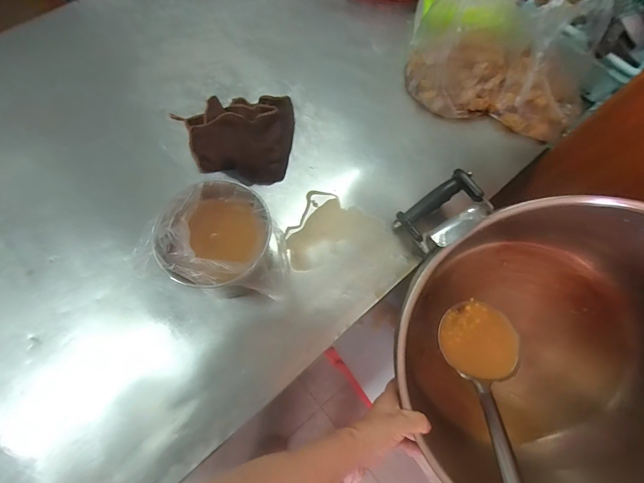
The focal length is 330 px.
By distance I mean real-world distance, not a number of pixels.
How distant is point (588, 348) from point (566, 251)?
18.2 cm

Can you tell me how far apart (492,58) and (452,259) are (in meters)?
0.370

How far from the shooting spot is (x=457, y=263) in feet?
2.272

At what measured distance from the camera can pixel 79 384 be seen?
1.398ft

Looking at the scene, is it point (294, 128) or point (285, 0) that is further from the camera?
point (285, 0)

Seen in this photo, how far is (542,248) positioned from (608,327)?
0.557ft

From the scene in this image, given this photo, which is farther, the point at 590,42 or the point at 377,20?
the point at 377,20

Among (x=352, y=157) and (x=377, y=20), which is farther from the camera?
(x=377, y=20)

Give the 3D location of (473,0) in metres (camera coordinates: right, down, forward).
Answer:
(0.222, -0.352, 0.489)

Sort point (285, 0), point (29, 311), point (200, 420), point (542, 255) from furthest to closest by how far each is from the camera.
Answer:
1. point (285, 0)
2. point (542, 255)
3. point (29, 311)
4. point (200, 420)

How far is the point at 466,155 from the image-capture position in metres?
0.573

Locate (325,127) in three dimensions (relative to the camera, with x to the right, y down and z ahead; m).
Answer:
(0.006, -0.194, 0.572)

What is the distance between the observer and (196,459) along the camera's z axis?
39.6 cm

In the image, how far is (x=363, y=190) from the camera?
0.530 meters

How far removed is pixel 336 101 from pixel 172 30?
1.174 ft

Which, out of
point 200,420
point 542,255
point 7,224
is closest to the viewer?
point 200,420

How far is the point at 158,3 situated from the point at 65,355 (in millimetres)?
674

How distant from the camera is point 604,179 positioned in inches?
20.46

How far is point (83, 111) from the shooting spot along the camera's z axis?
2.409 feet

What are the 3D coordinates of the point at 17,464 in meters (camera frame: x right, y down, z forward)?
(-0.362, 0.265, 0.397)

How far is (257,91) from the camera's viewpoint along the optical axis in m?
0.591

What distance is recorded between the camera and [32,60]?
69.0 cm

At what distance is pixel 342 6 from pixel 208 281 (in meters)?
0.681
